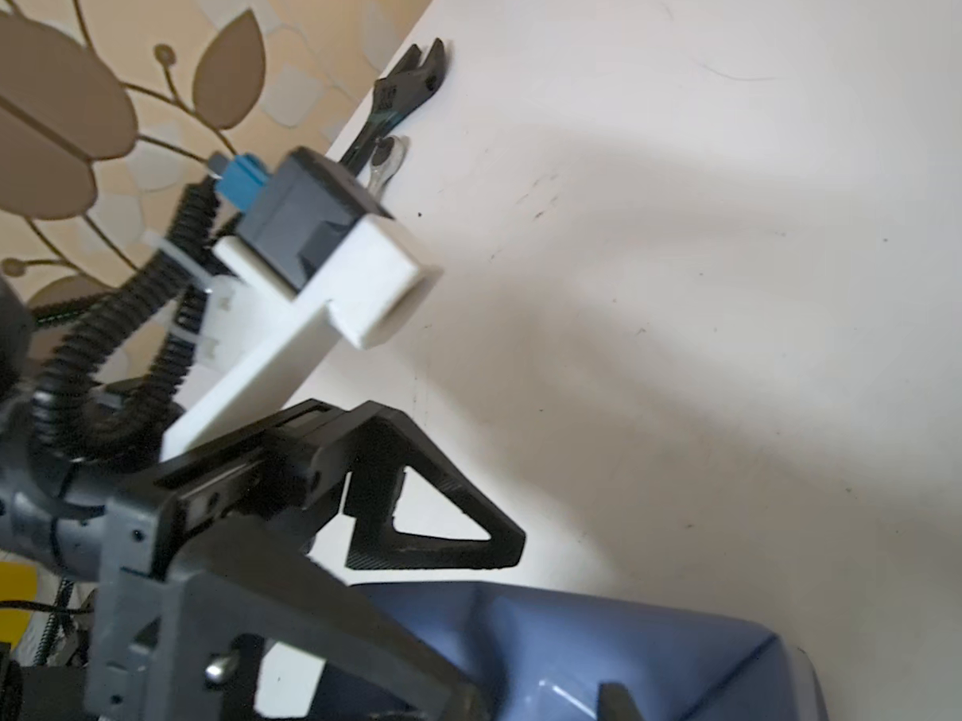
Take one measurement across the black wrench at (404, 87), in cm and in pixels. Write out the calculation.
Real size ≈ 12.8 cm
Edge pixels: (348, 147), (444, 46)
Apparent size = sqrt((444 - 348)^2 + (147 - 46)^2) = 139 px
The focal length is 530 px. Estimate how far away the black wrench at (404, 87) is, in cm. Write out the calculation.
Distance = focal length * real size / apparent size = 530 * 12.8 / 139 = 48.8 cm
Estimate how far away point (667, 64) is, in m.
0.374
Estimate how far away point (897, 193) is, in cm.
26.6
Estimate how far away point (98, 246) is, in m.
0.539
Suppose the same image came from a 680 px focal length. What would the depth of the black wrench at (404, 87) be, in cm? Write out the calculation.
Distance = focal length * real size / apparent size = 680 * 12.8 / 139 = 62.6 cm
